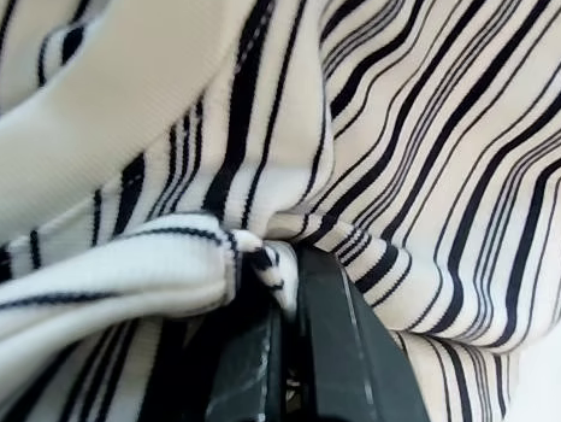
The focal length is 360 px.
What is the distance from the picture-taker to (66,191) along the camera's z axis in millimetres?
66

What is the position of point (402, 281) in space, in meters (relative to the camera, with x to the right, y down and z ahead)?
(0.032, 0.019, 0.094)

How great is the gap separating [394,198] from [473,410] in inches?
3.05

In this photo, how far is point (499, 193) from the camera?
111 mm

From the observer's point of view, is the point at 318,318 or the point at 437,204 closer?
the point at 318,318

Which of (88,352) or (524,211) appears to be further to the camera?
(524,211)

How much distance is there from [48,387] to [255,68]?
68 millimetres

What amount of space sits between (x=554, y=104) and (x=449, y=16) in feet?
0.137

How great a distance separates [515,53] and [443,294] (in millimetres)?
68

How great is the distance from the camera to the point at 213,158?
0.074m

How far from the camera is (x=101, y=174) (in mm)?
68

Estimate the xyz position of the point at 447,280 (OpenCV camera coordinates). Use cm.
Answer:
(4.8, 2.0, 10.3)

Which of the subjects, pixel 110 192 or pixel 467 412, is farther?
pixel 467 412

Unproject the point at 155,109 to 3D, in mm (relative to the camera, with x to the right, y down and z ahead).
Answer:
(-22, -18, 68)

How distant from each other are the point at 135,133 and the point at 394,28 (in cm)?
6.4

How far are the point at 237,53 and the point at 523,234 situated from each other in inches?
3.96

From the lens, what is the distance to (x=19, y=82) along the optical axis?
0.217 ft

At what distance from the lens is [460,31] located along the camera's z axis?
0.095m

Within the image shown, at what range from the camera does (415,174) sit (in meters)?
0.104

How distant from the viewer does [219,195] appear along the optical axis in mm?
74

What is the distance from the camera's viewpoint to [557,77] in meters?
0.100
